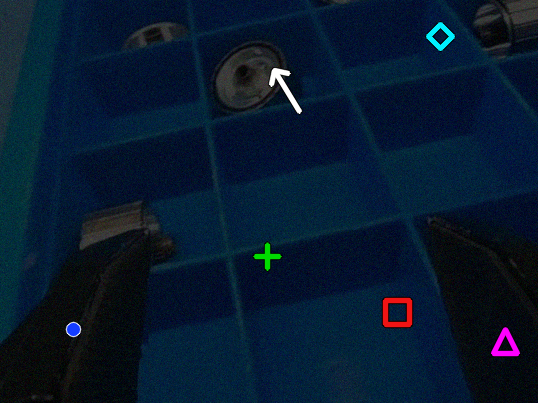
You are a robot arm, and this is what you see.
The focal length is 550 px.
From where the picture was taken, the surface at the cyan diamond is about 0.23 meters away.
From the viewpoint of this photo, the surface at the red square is 0.17 meters away.
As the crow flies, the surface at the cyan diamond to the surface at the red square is 0.12 meters.
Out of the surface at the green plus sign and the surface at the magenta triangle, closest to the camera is the surface at the magenta triangle.
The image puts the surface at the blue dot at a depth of 0.07 meters.
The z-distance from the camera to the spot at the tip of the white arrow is 0.21 meters.
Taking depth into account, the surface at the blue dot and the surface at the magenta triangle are 0.06 meters apart.
